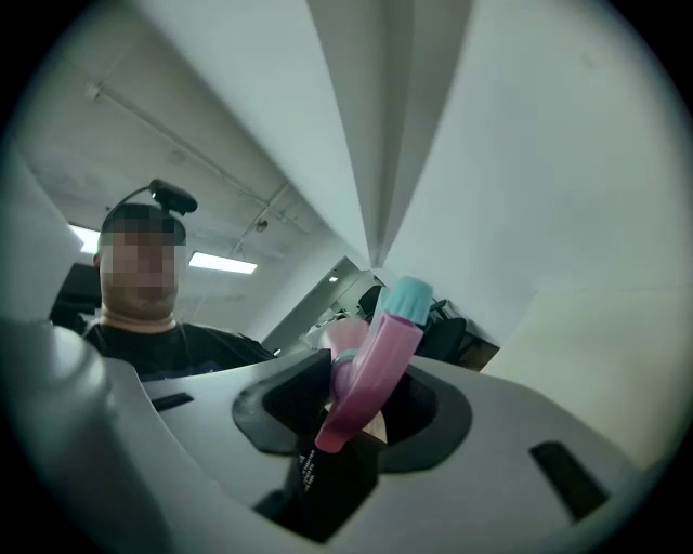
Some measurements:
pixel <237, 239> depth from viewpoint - 227.5 centimetres
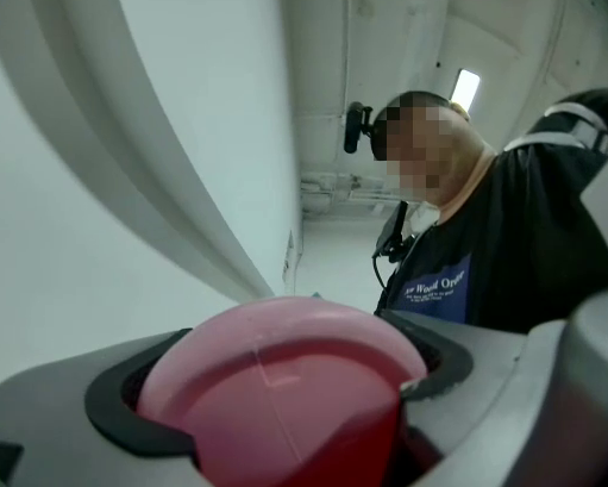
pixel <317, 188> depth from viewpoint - 251.3 centimetres
